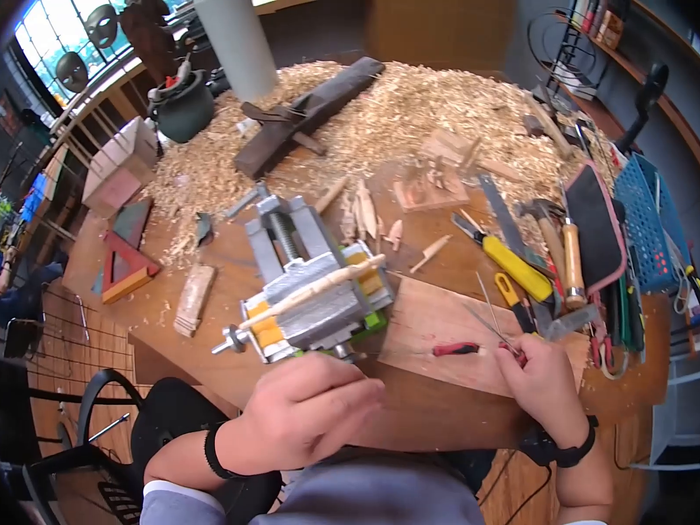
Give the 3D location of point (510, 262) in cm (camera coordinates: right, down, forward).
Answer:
(22.9, 0.0, 33.6)

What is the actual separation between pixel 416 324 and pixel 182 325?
349mm

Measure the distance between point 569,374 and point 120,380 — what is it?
1035mm

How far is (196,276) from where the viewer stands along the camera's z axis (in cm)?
38.4

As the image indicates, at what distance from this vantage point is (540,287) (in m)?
0.314

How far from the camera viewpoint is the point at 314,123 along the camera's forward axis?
18.33 inches

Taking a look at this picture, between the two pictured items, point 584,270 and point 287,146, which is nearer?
point 584,270

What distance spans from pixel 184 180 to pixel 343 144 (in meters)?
0.353

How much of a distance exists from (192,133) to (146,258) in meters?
0.301

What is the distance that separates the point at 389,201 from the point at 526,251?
230 mm

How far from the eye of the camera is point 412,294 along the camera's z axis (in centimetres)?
33.9

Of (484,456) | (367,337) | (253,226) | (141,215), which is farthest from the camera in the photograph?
(141,215)

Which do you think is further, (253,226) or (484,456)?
(484,456)

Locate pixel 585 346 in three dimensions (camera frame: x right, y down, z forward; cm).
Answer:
(36.1, 12.9, 27.8)

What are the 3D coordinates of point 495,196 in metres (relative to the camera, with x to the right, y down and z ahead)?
(0.242, -0.110, 0.393)

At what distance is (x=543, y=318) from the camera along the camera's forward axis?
303 mm

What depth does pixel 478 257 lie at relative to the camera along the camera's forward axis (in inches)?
14.37

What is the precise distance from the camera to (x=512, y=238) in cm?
36.4

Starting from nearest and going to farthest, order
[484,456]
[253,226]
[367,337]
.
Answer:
[253,226]
[367,337]
[484,456]

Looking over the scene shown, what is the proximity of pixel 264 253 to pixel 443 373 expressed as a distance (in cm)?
25.8

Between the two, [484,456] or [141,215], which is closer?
[484,456]

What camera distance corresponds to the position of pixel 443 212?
396mm

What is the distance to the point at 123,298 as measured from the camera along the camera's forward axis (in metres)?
0.393
